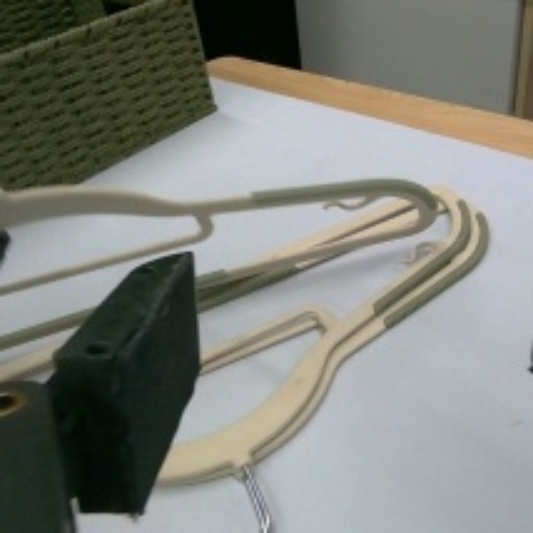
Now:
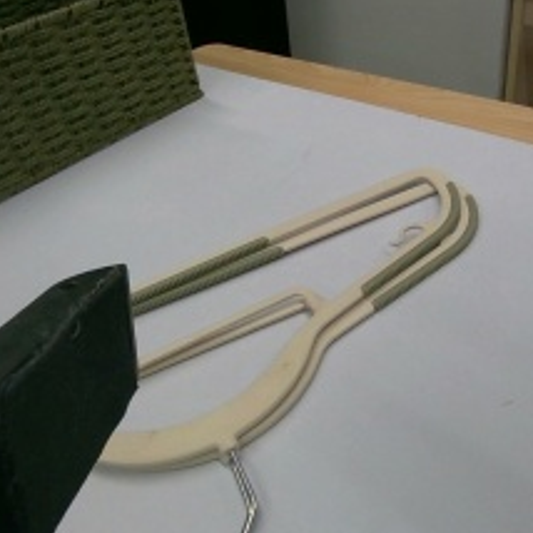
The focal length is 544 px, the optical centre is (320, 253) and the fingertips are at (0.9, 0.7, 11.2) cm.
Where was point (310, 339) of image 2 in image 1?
[322, 357]
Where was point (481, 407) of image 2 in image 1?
[491, 424]
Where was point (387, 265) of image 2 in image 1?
[399, 283]
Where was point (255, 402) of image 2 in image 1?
[268, 418]
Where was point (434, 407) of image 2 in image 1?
[445, 424]
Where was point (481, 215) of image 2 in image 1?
[492, 233]
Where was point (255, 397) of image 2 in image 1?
[268, 413]
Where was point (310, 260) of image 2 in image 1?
[322, 278]
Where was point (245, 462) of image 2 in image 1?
[259, 477]
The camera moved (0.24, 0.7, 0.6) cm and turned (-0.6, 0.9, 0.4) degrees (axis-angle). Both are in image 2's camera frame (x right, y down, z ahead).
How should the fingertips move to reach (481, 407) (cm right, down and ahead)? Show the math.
Match in image 1: (491, 424)
Lens distortion: small
Corrected for the turn = (491, 424) rotated by (0.6, -0.9, -0.4) degrees = (482, 416)
Disparity in y = 416 − 407 = 9 px, too small to triangulate
Depth ≈ 24.7 cm
Right of the camera = (x − centre x) × depth ÷ focal length = (481 − 320) × 24.7 ÷ 544 = 7.3 cm
Down from the camera = (y − centre y) × depth ÷ focal length = (407 − 253) × 24.7 ÷ 544 = 7.0 cm
Offset = (right, down, depth) − fingertips = (7.3, 7.0, 24.7) − (0.9, 0.7, 11.2) = (6.4, 6.3, 13.5) cm
Between the fingers? no
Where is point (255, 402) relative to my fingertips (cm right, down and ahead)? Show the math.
Match in image 1: (268, 418)
Lens distortion: small, but the point shifts too little to triangulate reliably
Depth ≈ 26.1 cm
Right of the camera = (x − centre x) × depth ÷ focal length = (255 − 320) × 26.1 ÷ 544 = -3.1 cm
Down from the camera = (y − centre y) × depth ÷ focal length = (402 − 253) × 26.1 ÷ 544 = 7.1 cm
Offset = (right, down, depth) − fingertips = (-3.1, 7.1, 26.1) − (0.9, 0.7, 11.2) = (-4.0, 6.4, 14.9) cm
Between the fingers? no
